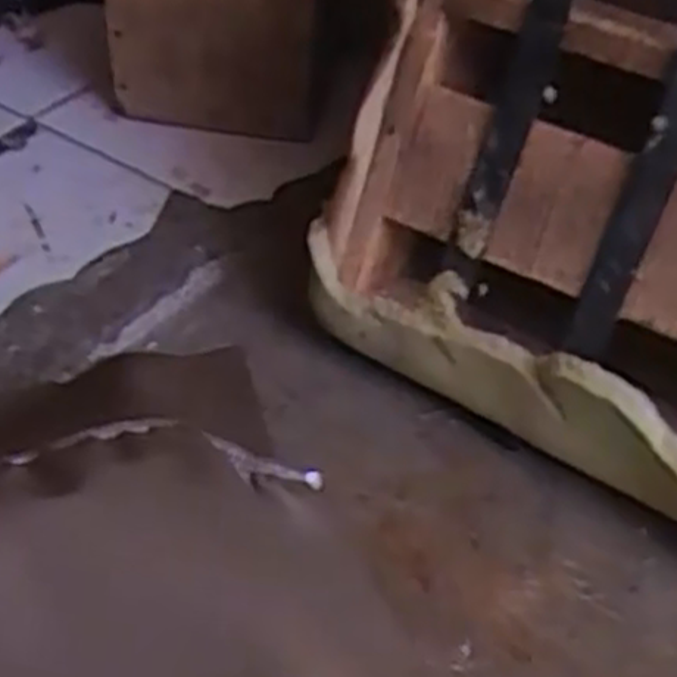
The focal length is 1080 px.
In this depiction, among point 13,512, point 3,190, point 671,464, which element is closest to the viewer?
point 13,512

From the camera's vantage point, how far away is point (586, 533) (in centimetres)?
71.1

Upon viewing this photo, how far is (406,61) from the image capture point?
2.483 feet

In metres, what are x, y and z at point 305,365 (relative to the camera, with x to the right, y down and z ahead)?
(-0.025, 0.021, 0.826)

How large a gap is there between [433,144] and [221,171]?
0.30 meters

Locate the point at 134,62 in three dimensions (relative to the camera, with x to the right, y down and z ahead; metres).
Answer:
(-0.185, -0.250, 0.983)

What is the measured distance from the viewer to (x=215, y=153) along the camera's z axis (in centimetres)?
101.4

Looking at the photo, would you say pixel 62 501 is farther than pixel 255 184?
No

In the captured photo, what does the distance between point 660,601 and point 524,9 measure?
0.39 meters

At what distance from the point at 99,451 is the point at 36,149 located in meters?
0.47

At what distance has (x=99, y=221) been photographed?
3.021 feet

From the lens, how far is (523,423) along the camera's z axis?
2.411 feet

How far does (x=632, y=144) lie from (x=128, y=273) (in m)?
0.40

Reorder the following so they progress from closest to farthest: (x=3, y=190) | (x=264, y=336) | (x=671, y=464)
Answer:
1. (x=671, y=464)
2. (x=264, y=336)
3. (x=3, y=190)

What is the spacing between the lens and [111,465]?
23.05 inches

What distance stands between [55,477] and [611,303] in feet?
1.22

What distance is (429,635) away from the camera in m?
0.65

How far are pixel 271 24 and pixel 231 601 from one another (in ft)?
1.85

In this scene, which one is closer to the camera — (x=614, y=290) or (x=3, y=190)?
(x=614, y=290)

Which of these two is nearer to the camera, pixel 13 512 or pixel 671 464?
pixel 13 512

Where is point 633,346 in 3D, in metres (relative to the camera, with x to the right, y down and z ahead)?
(0.195, 0.006, 0.725)

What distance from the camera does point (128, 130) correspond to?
1020mm

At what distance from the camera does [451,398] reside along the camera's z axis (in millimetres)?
781
